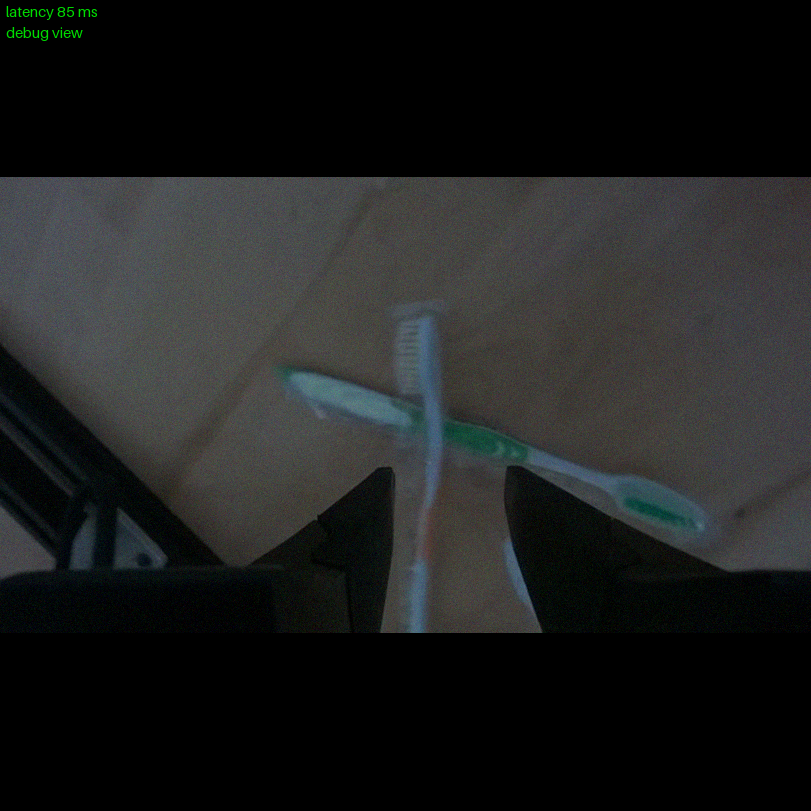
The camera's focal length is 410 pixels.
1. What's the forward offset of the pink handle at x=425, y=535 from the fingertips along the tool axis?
~7.1 centimetres.
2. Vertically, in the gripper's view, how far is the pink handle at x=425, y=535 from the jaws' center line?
Down by 7.1 centimetres.
